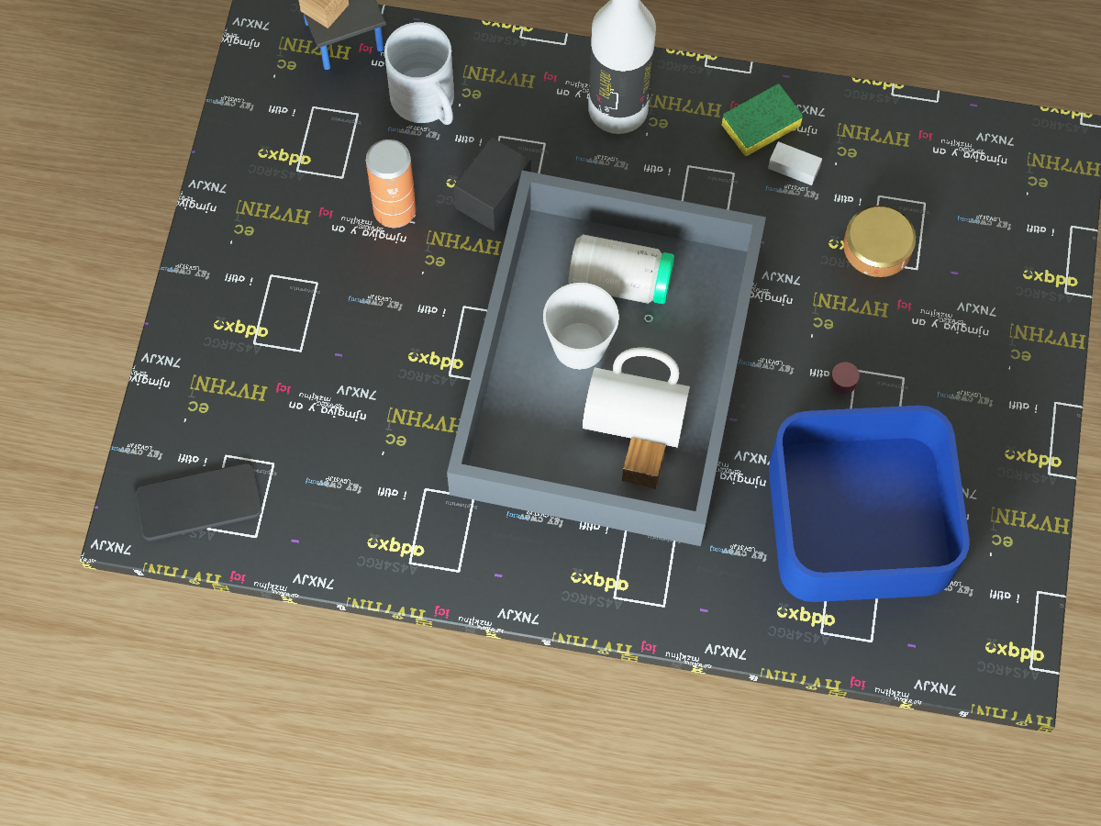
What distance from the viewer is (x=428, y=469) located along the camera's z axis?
2505mm

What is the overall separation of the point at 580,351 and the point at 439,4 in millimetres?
1323

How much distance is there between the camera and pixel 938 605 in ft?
8.024

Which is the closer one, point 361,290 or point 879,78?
point 361,290

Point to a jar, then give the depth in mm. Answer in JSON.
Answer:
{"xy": [622, 269], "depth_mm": 2530}

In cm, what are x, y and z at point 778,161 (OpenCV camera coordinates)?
(28.3, -31.3, 263.9)

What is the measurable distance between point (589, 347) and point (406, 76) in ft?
1.310

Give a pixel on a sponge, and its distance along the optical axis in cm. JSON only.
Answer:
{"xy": [761, 119], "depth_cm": 265.6}

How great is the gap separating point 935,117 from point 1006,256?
8.24 inches

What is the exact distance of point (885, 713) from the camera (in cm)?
315.4

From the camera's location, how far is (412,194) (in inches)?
101.48

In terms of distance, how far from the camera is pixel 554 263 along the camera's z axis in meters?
2.605

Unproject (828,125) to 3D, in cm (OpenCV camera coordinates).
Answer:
(35.1, -36.4, 268.5)

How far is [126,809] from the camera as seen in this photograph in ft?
10.144

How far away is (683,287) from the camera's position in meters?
2.594

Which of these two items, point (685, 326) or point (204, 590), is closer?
point (685, 326)

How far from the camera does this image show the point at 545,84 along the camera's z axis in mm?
2705

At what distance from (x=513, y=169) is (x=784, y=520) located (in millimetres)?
558
